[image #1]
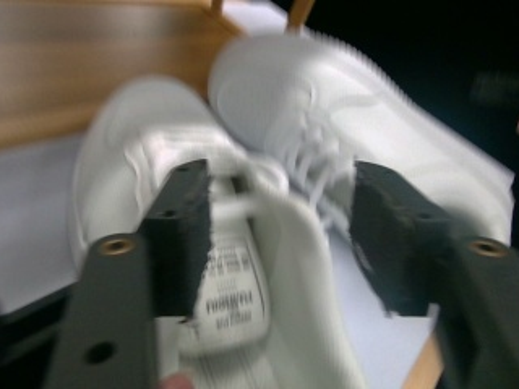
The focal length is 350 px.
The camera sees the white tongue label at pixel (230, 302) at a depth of 15cm.
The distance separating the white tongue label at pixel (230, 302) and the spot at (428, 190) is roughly 16cm.
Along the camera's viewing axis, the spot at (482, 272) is 6cm out.
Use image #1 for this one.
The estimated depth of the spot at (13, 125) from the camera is 24cm.
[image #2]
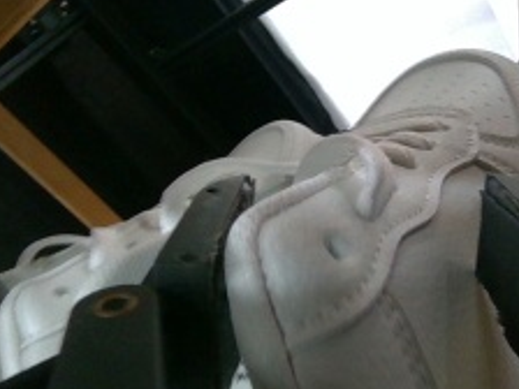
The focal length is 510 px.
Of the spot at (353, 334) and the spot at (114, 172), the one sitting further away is the spot at (114, 172).
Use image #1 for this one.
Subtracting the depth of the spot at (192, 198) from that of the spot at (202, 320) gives 6cm.
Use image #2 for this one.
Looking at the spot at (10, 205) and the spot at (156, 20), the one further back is the spot at (156, 20).
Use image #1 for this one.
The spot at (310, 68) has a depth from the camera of 26cm.
